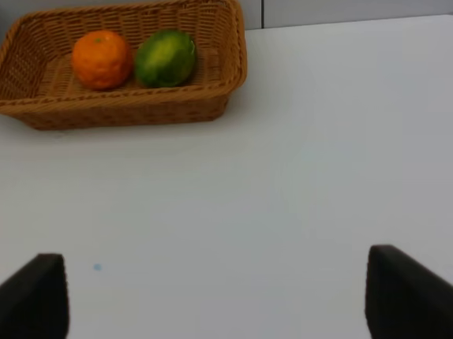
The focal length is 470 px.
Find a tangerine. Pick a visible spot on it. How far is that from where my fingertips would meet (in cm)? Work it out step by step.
Where the fingertips would meet: pixel (217, 275), depth ≈ 12.0 cm
Tangerine: pixel (102, 59), depth ≈ 54.0 cm
Forward = object depth − fingertip depth = 54.0 − 12.0 = 42.0 cm
Right of the fingertips ≈ -11.4 cm
Down from the fingertips ≈ -13.8 cm
Total distance = √(forward² + right² + down²) = √(42.0² + (-11.4)² + (-13.8)²) = 45.7 cm
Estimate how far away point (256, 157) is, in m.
0.501
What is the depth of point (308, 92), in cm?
56.2
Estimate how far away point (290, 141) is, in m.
0.510
